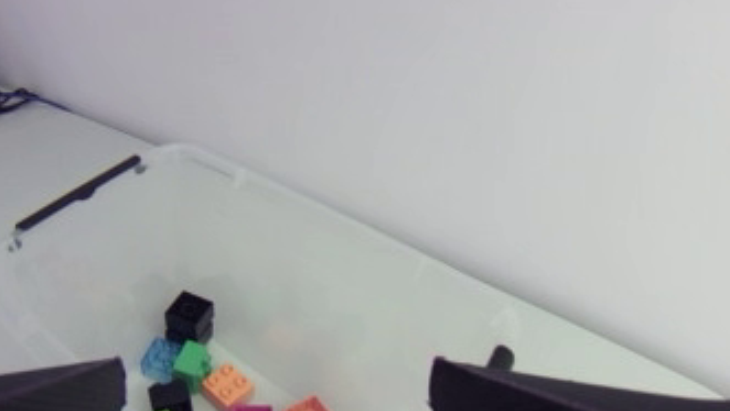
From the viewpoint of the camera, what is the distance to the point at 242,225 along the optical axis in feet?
1.17

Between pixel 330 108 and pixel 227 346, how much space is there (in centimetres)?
28.3

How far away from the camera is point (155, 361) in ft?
1.23

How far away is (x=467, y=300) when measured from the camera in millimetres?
294

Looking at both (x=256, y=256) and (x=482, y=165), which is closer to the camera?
(x=256, y=256)

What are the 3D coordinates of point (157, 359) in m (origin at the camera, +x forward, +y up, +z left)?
(0.377, -0.129, 0.171)

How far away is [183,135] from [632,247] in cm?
58.6

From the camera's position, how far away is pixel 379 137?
0.55 meters

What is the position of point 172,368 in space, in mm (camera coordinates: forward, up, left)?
(363, -130, 151)

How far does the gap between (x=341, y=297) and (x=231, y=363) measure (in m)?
0.15

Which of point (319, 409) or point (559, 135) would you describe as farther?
point (559, 135)

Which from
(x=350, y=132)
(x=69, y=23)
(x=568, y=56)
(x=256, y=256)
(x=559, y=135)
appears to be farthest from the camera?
(x=69, y=23)

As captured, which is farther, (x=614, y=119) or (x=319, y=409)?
(x=614, y=119)

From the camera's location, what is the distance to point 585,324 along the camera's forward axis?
54.6 cm

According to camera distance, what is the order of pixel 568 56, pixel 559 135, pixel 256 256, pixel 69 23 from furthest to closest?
pixel 69 23, pixel 559 135, pixel 568 56, pixel 256 256

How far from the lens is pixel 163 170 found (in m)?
0.35

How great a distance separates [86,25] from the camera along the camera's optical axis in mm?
629

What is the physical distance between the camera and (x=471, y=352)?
0.964ft

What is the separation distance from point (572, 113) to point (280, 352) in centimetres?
34.6

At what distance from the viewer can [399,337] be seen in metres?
0.33

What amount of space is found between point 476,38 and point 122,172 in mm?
336

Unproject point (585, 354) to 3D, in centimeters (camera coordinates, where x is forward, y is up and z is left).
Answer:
(49.8, -15.7, -24.9)

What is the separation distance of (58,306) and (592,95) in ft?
1.58
